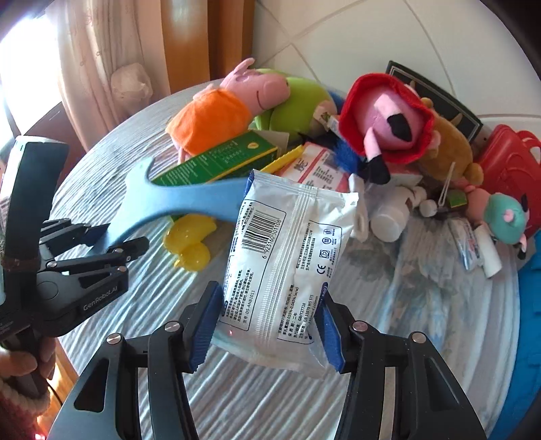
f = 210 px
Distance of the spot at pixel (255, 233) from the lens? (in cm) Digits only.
11.1
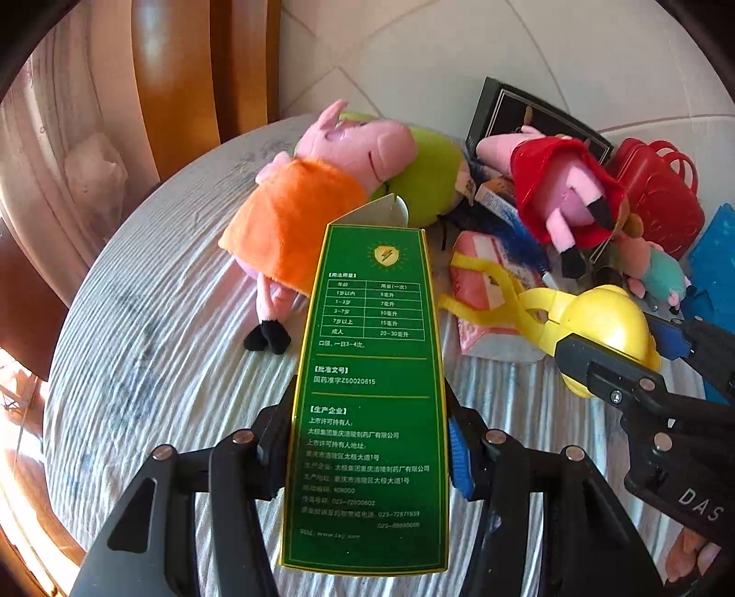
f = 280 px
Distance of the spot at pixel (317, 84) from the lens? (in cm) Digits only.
49.6
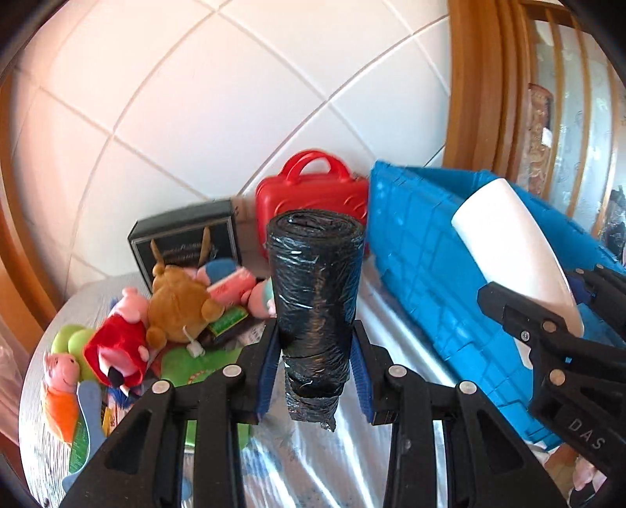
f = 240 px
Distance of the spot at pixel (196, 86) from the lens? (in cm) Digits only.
41.8
